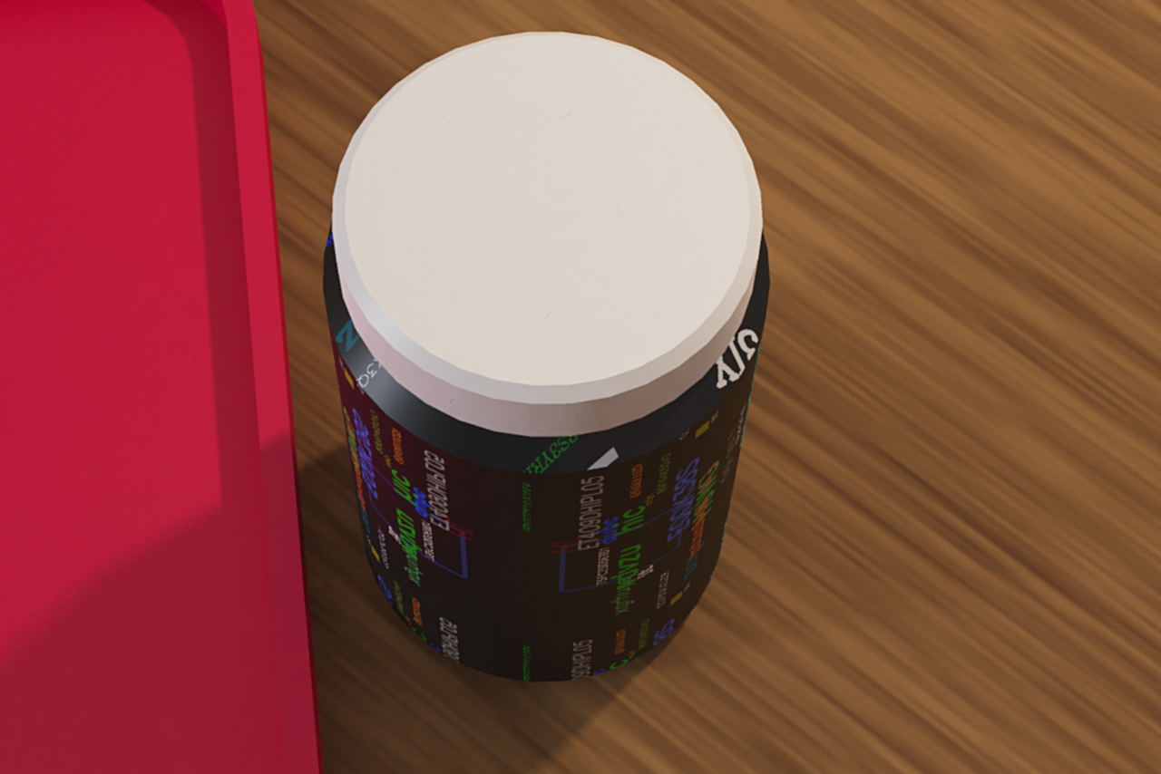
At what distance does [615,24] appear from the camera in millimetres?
512

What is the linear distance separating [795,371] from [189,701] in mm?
135

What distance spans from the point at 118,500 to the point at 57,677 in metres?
0.037

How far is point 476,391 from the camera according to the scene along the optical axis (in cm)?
34.2

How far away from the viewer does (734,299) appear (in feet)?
1.144

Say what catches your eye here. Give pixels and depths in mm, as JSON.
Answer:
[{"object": "jar", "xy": [545, 347], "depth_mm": 343}]

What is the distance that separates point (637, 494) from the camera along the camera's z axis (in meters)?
0.371

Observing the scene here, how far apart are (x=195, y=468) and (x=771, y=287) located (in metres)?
0.121

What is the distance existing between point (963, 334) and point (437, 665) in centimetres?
12.5

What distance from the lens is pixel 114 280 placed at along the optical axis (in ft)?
1.573

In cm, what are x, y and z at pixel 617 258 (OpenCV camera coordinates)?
(0.5, -1.9, 35.0)

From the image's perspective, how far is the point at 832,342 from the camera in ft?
1.574

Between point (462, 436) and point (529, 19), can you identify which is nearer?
point (462, 436)

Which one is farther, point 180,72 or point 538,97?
point 180,72

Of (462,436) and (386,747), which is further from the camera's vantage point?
(386,747)

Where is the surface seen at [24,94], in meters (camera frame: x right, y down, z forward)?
(-0.115, -0.061, 0.498)

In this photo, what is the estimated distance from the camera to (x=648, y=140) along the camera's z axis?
359 millimetres

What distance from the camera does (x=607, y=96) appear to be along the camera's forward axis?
36.2cm
